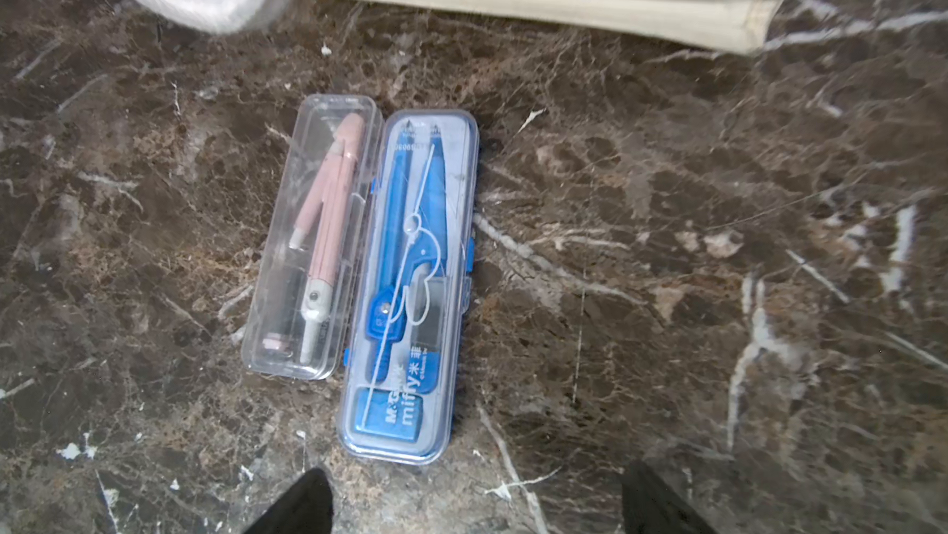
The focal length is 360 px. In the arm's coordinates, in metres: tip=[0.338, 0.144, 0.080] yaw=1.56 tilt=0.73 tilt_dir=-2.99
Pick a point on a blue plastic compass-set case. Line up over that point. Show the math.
Blue plastic compass-set case: at (407, 289)
Spot straight below the gripper: (497, 443)
Gap right in the picture ≈ -0.040 m
Gap up in the picture ≈ 0.062 m
Picture right, in the arm's axes = (cos(yaw), sin(yaw)) = (cos(1.56), sin(1.56)) = (0.011, 1.000)
Picture up, in the arm's axes = (-sin(yaw), cos(yaw)) = (-1.000, 0.011)
Move = gap right × picture right + gap up × picture up = -0.040 × (0.011, 1.000) + 0.062 × (-1.000, 0.011) = (-0.062, -0.039) m
New position = tip + move = (0.338, 0.144) + (-0.062, -0.039) = (0.276, 0.105) m
Distance to move = √((-0.062)² + (-0.039)²) = 0.073 m
Already lined up (within 0.02 m)? 0.073 ≥ 0.02, so no
